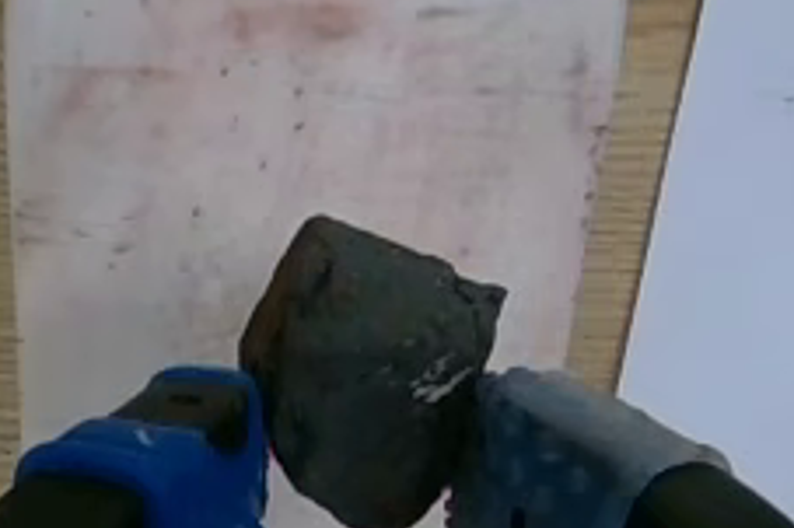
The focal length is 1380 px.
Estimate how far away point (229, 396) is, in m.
0.135
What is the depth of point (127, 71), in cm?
13.5
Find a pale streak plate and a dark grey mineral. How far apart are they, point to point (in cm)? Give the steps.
Pale streak plate: pixel (306, 197), depth ≈ 14.2 cm
Dark grey mineral: pixel (372, 368), depth ≈ 13.2 cm
Gap across the image ≈ 1.9 cm
Depth gap = 14.2 - 13.2 = 1.0 cm
Distance = sqrt(gap across the image^2 + depth gap^2) = sqrt(1.9^2 + 1.0^2) = 2.1 cm
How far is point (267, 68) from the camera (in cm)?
13.5
